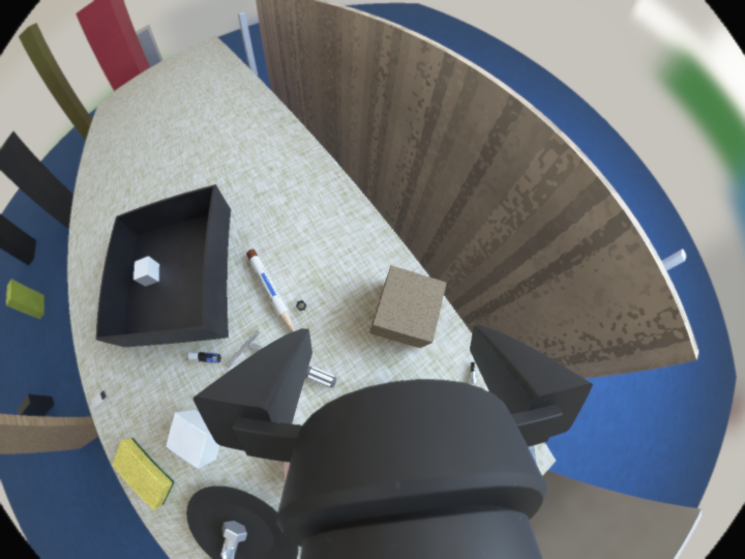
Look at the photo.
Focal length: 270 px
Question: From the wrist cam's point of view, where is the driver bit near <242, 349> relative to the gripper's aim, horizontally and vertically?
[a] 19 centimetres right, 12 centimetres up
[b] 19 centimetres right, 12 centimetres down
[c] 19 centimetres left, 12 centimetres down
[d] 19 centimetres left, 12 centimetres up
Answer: [c] 19 centimetres left, 12 centimetres down

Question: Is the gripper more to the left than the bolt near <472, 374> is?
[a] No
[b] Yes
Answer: [b] Yes

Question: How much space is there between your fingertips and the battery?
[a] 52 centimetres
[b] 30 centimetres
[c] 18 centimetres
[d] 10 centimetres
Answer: [b] 30 centimetres

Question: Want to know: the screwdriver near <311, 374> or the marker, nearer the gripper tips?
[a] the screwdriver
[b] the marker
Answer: [a] the screwdriver

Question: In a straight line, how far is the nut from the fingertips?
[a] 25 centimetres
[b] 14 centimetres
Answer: [a] 25 centimetres

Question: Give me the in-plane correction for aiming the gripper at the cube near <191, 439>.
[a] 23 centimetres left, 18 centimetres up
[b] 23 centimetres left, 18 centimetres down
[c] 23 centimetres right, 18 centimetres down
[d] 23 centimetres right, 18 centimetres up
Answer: [b] 23 centimetres left, 18 centimetres down

